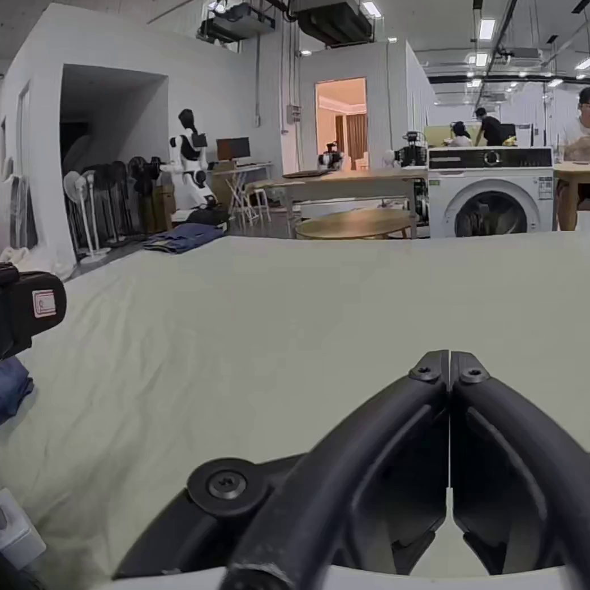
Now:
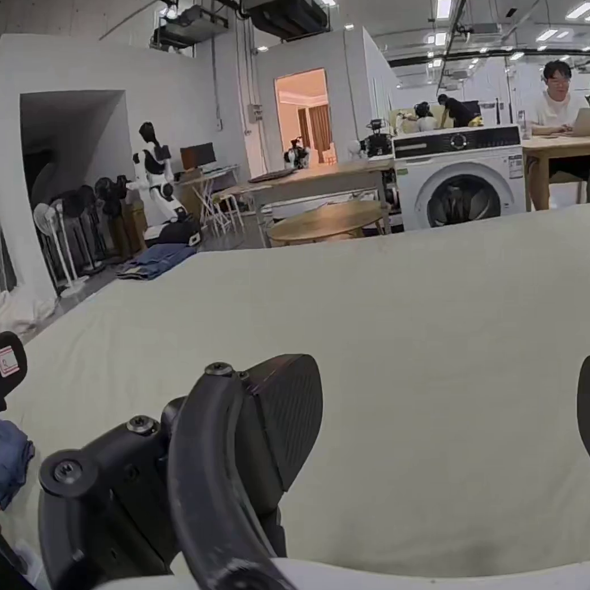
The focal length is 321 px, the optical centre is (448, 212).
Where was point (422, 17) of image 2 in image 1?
[464, 37]
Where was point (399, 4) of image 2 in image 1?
[443, 21]
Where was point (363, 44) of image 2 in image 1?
[405, 58]
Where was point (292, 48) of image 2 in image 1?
[335, 55]
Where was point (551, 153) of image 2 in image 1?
[581, 178]
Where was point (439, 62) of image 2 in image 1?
[478, 83]
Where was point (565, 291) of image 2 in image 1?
[583, 305]
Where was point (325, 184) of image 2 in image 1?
[357, 187]
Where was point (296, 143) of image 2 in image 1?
[331, 147]
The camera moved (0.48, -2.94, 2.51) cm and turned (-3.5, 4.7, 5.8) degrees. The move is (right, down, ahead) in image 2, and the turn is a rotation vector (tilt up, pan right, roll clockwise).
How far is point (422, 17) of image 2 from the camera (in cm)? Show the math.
In image 1: (464, 37)
Lens distortion: too large to triangulate
Estimated depth ≈ 786.0 cm
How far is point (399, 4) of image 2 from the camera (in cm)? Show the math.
In image 1: (443, 21)
Lens distortion: too large to triangulate
Estimated depth ≈ 769.9 cm
